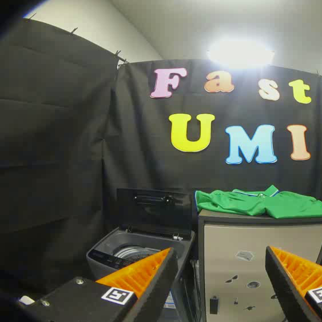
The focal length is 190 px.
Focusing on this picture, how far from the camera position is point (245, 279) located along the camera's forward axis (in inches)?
16.29

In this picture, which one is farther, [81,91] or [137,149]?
[137,149]

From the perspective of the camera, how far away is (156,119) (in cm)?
131.5

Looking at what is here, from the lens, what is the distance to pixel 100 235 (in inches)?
44.52

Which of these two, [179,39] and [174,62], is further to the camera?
[179,39]

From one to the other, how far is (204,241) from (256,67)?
59.50 inches

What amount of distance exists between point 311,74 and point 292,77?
0.710 ft

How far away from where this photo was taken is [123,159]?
1.290 metres

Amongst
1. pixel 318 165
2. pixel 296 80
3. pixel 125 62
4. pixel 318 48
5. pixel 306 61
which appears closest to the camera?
pixel 318 165

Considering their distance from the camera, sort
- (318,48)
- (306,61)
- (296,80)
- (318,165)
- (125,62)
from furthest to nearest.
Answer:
(306,61) > (318,48) > (125,62) > (296,80) > (318,165)

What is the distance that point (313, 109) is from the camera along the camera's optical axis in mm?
1023

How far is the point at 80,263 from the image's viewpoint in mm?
958

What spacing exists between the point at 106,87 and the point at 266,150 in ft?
4.149

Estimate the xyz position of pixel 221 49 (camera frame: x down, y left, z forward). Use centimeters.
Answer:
(-213.7, -78.0, 247.1)

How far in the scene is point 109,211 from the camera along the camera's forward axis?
126.1 centimetres

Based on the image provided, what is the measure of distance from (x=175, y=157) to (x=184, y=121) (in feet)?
0.978

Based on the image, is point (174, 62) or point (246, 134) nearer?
point (246, 134)

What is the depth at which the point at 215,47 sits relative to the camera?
2462mm

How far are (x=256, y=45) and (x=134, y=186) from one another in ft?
9.625

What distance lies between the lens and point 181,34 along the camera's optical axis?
220.4cm

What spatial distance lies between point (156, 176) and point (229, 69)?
43.16 inches

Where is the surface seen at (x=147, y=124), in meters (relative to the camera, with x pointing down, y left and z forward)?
(-0.292, 0.104, 1.308)

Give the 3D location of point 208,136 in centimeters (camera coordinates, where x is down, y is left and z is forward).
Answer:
(-19.3, -32.4, 125.4)
